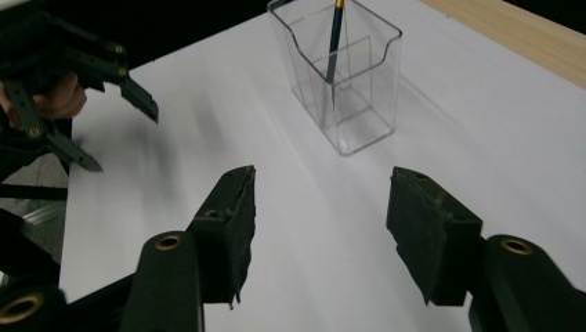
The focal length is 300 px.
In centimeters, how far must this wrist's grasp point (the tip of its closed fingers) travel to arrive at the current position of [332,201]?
15.3

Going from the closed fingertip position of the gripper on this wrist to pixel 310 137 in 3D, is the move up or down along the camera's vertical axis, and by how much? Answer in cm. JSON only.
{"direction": "up", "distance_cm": 3.6}

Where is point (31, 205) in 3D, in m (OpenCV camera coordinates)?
(-1.073, 0.161, 1.223)

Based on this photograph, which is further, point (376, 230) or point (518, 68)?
point (518, 68)

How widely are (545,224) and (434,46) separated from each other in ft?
0.755

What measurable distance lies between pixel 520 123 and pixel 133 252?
1.213ft

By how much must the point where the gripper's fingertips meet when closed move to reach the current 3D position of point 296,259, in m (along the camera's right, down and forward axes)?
(-0.006, 0.067, 0.126)

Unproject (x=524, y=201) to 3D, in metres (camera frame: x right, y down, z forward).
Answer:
(0.176, 0.027, 0.226)

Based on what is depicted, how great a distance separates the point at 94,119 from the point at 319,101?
0.333m

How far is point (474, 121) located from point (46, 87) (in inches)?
15.47

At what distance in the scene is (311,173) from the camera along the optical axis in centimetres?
28.3

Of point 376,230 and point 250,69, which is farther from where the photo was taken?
point 250,69

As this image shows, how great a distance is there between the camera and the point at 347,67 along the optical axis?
260mm

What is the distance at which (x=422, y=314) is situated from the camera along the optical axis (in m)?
0.197

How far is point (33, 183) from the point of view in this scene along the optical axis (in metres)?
1.336

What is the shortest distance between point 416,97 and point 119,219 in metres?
0.329

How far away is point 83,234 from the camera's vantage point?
30.1cm

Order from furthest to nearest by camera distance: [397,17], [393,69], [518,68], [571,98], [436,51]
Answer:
[397,17]
[436,51]
[518,68]
[571,98]
[393,69]

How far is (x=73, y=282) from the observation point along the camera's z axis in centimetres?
26.9

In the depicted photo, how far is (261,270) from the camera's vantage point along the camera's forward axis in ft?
0.785

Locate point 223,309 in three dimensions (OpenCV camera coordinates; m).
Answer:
(-0.053, 0.109, 0.229)

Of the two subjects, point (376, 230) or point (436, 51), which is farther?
point (436, 51)

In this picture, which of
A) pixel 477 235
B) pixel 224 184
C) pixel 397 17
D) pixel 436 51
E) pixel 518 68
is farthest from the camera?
pixel 397 17

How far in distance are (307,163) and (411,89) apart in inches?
5.52

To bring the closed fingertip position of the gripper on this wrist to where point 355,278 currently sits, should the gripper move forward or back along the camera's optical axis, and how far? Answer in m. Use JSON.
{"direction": "forward", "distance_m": 0.107}

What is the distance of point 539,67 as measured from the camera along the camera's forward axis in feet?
0.983

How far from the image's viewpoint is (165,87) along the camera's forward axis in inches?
16.52
